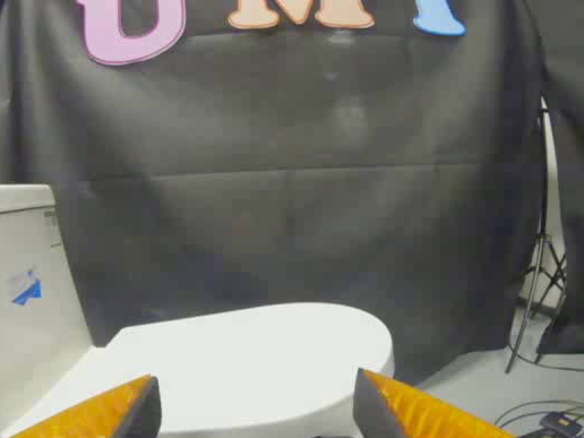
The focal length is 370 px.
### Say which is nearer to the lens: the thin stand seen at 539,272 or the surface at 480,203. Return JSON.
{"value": "surface at 480,203"}

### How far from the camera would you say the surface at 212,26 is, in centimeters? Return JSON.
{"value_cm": 74.4}

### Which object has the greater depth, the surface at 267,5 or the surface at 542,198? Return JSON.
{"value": "surface at 542,198"}

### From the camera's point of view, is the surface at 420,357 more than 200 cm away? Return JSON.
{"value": false}

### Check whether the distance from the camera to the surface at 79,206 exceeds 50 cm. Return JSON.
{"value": true}

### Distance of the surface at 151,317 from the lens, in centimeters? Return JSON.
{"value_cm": 79.9}

